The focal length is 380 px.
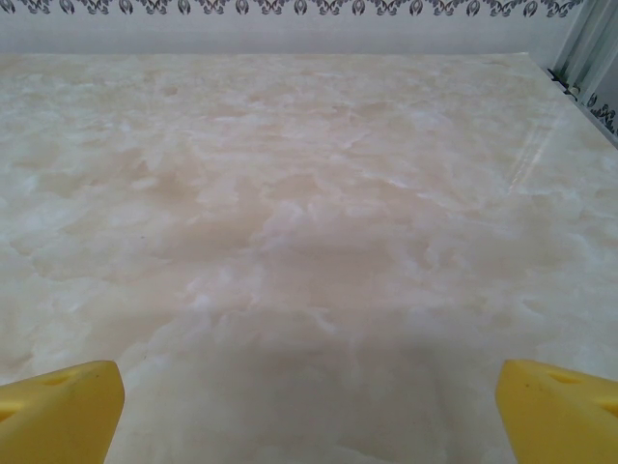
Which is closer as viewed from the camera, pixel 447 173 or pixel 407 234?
pixel 407 234

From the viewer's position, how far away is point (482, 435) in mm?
158

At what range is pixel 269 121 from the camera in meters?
0.317

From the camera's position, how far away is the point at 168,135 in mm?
303

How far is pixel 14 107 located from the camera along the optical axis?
1.080ft

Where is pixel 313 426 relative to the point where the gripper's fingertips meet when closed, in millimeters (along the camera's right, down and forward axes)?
(1, 45, 66)

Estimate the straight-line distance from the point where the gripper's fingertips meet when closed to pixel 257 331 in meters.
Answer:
0.100

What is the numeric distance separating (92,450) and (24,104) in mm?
361

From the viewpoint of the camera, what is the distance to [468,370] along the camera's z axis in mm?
176

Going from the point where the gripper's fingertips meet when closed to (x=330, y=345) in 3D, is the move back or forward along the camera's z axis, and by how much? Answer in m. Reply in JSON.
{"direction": "forward", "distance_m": 0.091}

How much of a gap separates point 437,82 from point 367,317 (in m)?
0.275

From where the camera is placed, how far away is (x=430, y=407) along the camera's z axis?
6.50 inches

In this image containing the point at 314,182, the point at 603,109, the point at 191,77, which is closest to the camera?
the point at 314,182

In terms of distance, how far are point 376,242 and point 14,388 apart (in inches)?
7.28

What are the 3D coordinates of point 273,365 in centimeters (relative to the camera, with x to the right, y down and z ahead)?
(-1.7, 6.1, 17.7)

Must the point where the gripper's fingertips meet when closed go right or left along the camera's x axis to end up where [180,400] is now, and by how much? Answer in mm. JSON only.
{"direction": "left", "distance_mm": 57}

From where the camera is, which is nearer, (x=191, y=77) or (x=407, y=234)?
(x=407, y=234)

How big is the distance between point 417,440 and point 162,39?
1.447 ft

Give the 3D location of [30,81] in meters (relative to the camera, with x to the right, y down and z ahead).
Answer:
(-0.267, -0.148, 0.360)

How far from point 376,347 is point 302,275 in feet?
0.183

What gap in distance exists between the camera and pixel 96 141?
29.6 cm

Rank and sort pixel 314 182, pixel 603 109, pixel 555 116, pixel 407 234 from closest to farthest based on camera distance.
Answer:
pixel 407 234 < pixel 314 182 < pixel 555 116 < pixel 603 109

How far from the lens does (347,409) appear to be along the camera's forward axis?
165 mm

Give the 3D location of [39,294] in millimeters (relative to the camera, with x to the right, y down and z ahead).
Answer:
(-145, 31, 202)

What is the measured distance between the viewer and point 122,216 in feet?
0.795

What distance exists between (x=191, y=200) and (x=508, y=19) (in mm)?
384
